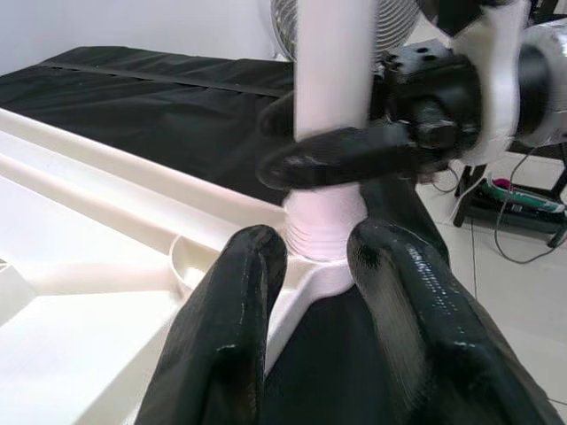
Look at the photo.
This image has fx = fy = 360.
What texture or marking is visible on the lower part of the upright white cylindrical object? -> The lower part of the white cylindrical object displays a series of horizontal ridges.
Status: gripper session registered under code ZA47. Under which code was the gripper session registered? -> The gripper session was registered under code ZA47.
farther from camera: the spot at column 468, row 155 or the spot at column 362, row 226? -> The spot at column 468, row 155
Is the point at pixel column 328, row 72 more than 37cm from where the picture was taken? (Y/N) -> N
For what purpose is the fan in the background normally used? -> Circulating air for cooling
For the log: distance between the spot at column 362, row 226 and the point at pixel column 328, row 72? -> 9.8cm
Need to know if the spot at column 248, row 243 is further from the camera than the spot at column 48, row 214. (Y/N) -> N
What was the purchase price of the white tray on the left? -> The purchase price of the white tray cannot be determined from the photo.
